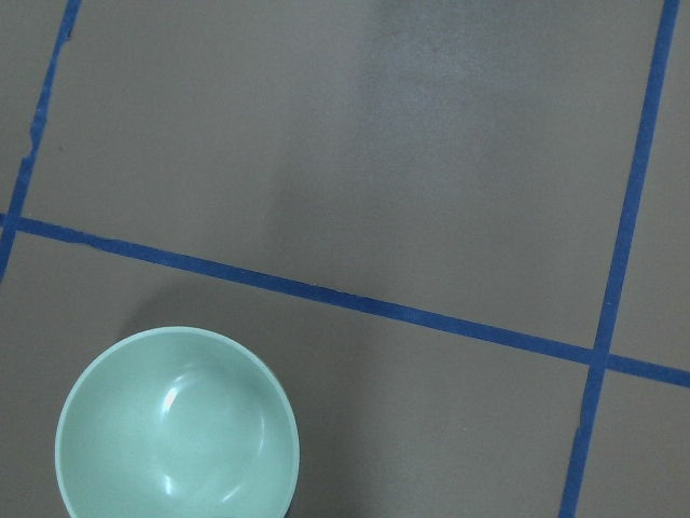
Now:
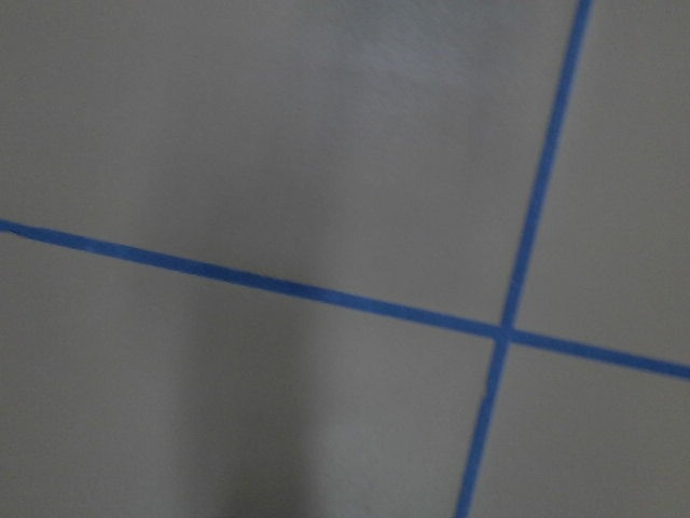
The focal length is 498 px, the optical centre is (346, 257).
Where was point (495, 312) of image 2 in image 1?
[588, 336]
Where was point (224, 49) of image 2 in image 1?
[302, 62]
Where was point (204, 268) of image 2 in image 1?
[277, 282]
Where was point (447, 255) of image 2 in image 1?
[534, 271]
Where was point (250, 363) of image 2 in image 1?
[323, 383]
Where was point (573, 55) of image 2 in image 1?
[664, 64]
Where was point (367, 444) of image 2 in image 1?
[448, 476]
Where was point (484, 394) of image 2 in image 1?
[577, 424]
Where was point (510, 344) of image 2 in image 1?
[605, 371]
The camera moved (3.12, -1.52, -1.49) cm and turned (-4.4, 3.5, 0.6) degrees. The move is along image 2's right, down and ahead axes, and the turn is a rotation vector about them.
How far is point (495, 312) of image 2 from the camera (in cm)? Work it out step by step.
In image 1: (588, 336)
Lens distortion: small
With the camera's turn undone = (588, 336) rotated by (4.4, -3.5, -0.6) degrees = (550, 293)
Disparity in x = 550 - 495 = 55 px
Pixels from centre = 550 - 346 = 204 px
Depth = (focal length × move right - pixels from centre × move ahead) / disparity = (498 × 3.12 - 204 × (-1.49)) / 55 = (1553.76 - (-303.96)) / 55 = 1857.72 / 55 = 33.8 cm
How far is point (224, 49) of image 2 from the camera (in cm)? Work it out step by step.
In image 1: (302, 62)
Lens distortion: small
With the camera's turn undone = (302, 62) rotated by (4.4, -3.5, -0.6) degrees = (267, 15)
Disparity in x = 267 - 224 = 43 px
Pixels from centre = 267 - 346 = -79 px
Depth = (focal length × move right - pixels from centre × move ahead) / disparity = (498 × 3.12 - (-79) × (-1.49)) / 43 = (1553.76 - 117.71) / 43 = 1436.05 / 43 = 33.4 cm
